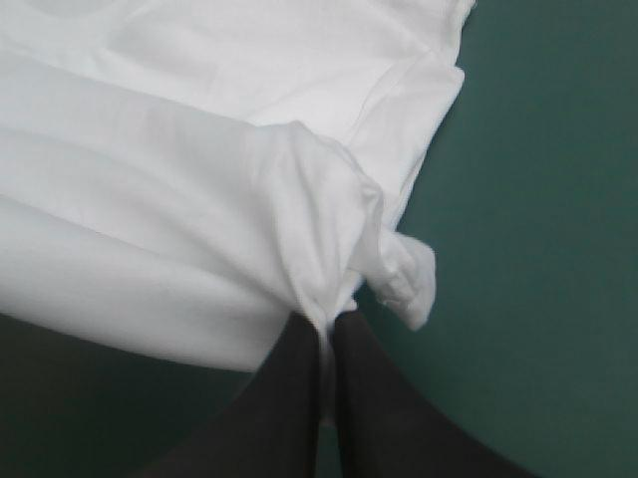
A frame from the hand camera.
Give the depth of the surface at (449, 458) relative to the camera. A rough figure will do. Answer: 6 cm.
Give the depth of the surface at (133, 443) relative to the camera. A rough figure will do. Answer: 26 cm.
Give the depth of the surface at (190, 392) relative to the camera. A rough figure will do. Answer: 26 cm.
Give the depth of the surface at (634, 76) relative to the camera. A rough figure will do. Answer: 28 cm.
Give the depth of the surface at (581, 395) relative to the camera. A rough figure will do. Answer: 24 cm.
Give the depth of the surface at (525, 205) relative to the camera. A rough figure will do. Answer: 26 cm.
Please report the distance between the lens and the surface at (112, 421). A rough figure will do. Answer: 26 cm.
